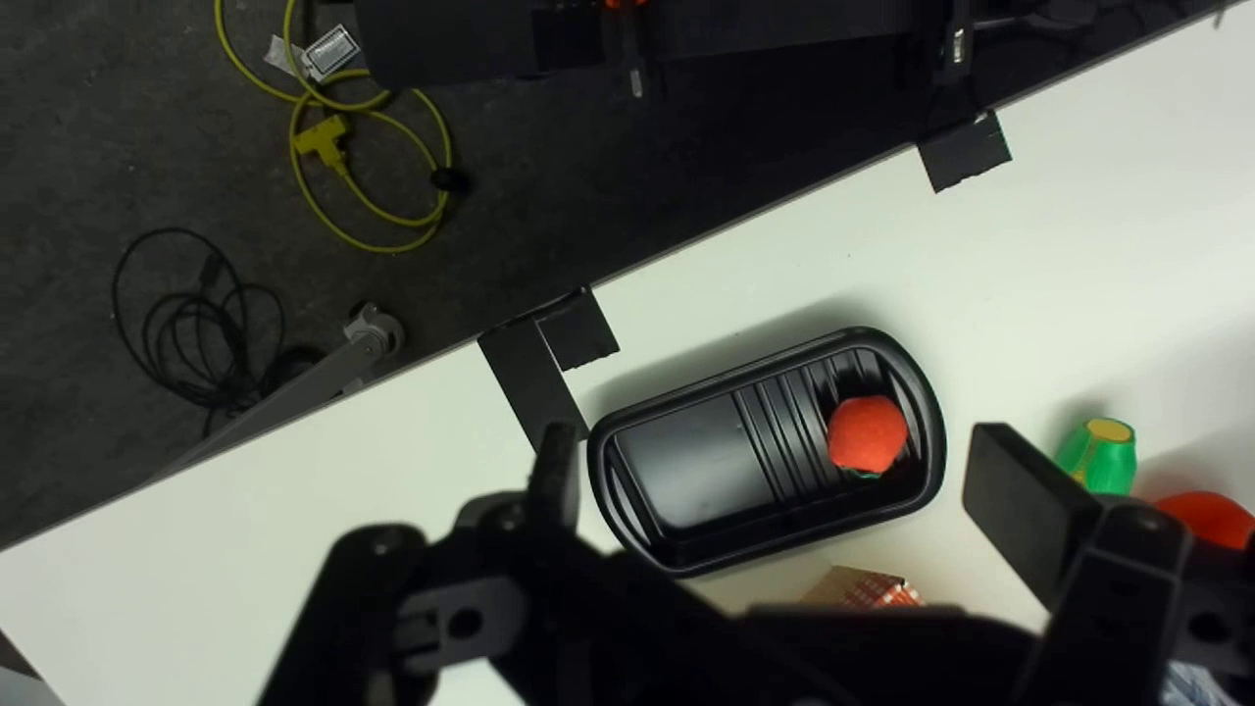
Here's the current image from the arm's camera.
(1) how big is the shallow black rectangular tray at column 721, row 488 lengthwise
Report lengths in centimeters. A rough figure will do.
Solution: around 26 cm
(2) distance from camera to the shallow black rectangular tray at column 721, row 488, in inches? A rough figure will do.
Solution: Looks like 23 in.
